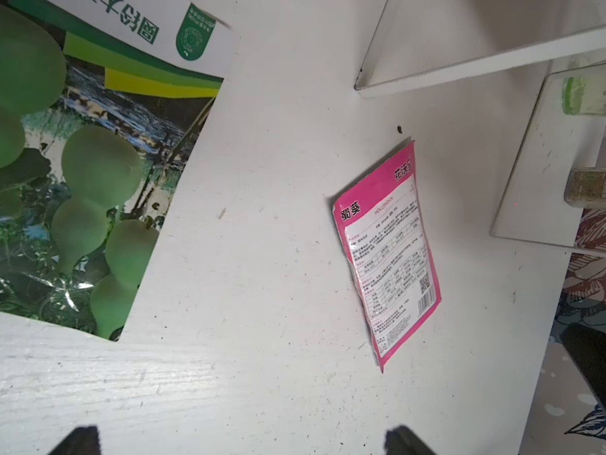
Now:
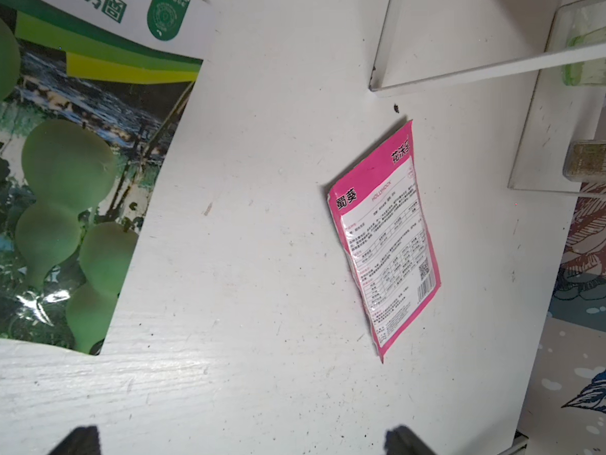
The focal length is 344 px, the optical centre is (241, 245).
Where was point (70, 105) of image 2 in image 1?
[106, 114]
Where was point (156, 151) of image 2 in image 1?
[178, 158]
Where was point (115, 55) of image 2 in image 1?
[146, 72]
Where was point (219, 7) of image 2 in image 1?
[239, 32]
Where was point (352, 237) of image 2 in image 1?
[355, 248]
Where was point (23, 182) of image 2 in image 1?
[61, 179]
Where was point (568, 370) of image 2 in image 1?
[571, 396]
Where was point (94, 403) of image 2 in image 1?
[109, 388]
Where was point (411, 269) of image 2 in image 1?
[411, 282]
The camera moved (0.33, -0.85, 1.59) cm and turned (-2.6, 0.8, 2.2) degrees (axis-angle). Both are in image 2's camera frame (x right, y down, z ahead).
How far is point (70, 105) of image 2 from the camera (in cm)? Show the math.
Same point in image 1: (106, 114)
Lens distortion: small, but non-square pixels can throw off triangulation
Depth by eye ≈ 15.3 cm
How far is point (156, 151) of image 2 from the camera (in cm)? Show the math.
Same point in image 1: (178, 158)
Lens distortion: small, but non-square pixels can throw off triangulation
Depth by eye ≈ 17.5 cm
